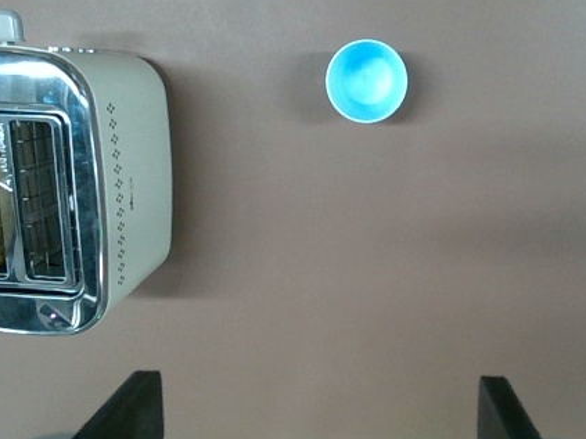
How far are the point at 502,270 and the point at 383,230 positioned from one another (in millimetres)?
149

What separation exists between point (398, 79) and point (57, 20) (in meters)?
0.378

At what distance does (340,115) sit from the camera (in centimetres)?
59.2

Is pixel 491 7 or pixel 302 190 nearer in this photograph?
pixel 491 7

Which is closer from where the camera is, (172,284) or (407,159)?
(407,159)

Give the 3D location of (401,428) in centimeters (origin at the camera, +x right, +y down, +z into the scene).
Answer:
(13.9, 26.8, 68.4)

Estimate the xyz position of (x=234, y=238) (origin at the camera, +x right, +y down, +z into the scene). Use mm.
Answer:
(-67, 22, 648)

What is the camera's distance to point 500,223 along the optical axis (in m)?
0.595

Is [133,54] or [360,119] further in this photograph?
[133,54]

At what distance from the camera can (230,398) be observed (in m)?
0.708

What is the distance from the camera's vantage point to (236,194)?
634mm

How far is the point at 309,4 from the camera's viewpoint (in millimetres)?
565

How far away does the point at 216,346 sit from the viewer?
2.265 feet

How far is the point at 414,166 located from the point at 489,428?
48.2cm

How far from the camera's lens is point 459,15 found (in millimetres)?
544

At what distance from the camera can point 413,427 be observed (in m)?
0.682

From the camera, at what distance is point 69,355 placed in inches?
28.52

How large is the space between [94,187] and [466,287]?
41.4 cm

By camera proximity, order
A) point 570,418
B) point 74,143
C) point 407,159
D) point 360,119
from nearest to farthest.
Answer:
point 74,143 < point 360,119 < point 407,159 < point 570,418

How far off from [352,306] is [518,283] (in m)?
0.200

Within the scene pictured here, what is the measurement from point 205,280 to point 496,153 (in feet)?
1.225

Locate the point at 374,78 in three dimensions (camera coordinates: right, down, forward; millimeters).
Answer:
(89, -152, 568)

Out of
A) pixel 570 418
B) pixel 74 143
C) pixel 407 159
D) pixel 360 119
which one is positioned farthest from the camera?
pixel 570 418
